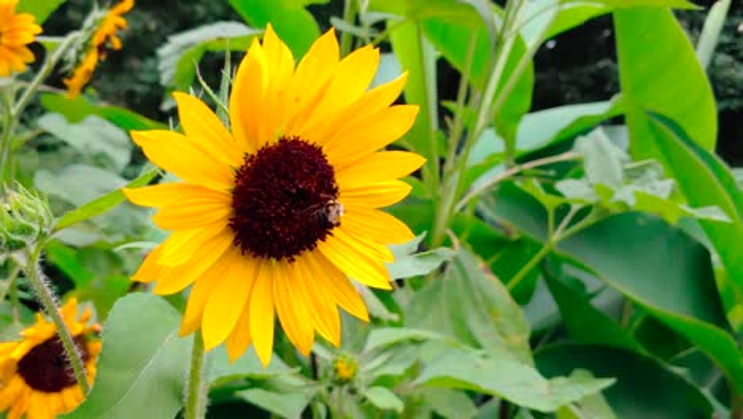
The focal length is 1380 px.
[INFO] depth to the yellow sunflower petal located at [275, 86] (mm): 484
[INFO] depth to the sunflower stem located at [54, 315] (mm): 491
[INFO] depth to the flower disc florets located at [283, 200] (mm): 517
